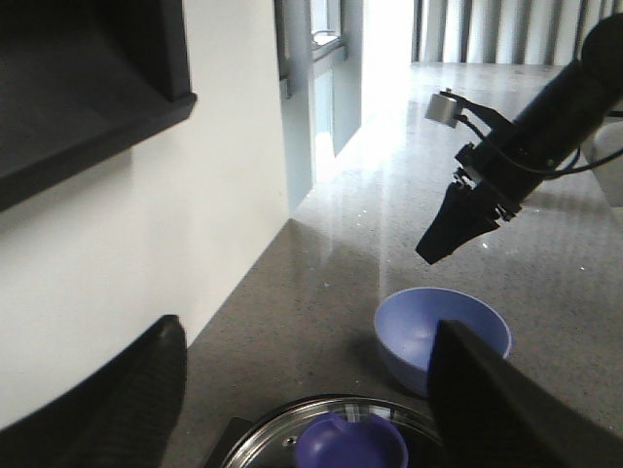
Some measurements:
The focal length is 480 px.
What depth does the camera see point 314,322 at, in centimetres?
65.4 cm
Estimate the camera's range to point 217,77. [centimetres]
60.2 cm
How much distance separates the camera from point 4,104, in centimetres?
29.0 cm
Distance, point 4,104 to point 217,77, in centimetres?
33.6 cm
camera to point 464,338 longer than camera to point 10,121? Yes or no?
no
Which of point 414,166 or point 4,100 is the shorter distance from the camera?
point 4,100
